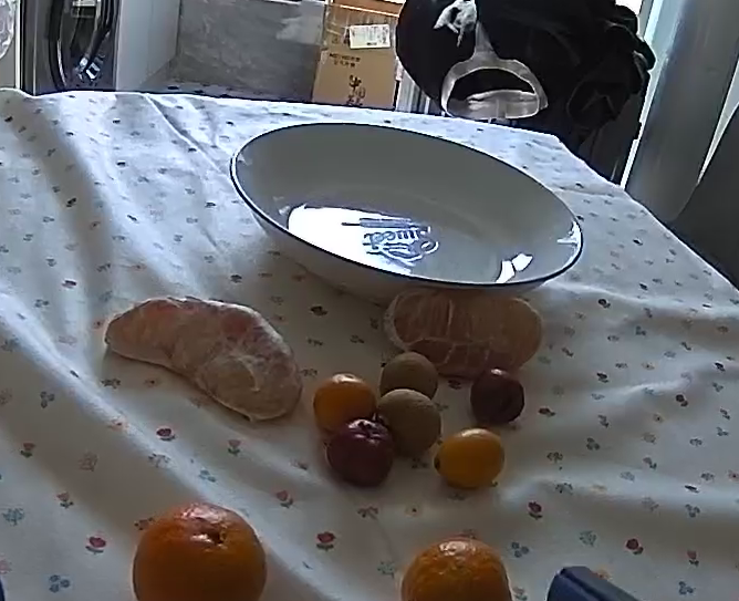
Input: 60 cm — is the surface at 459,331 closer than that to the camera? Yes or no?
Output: Yes
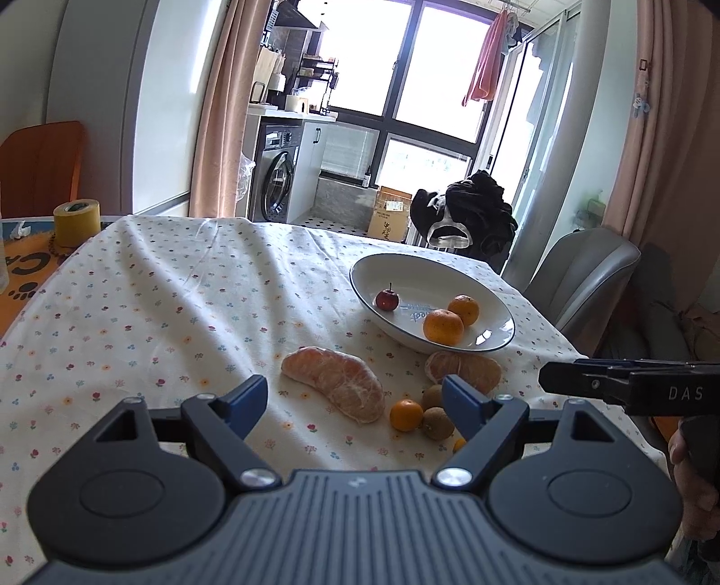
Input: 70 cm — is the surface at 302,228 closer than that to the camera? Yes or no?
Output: Yes
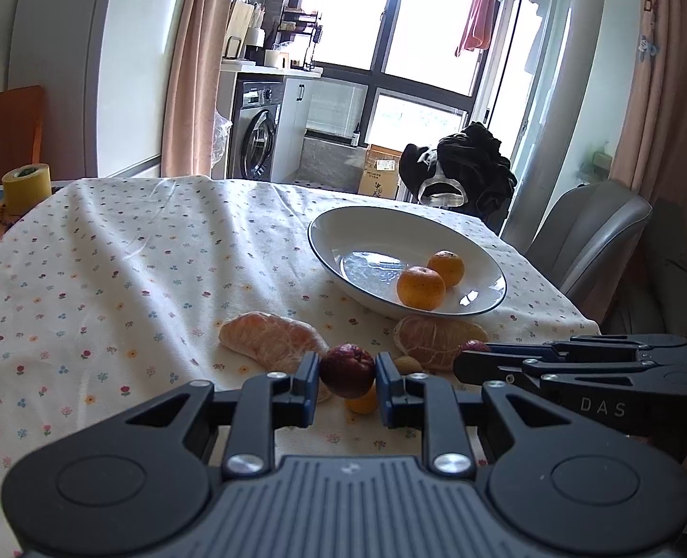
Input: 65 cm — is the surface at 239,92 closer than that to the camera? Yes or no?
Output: No
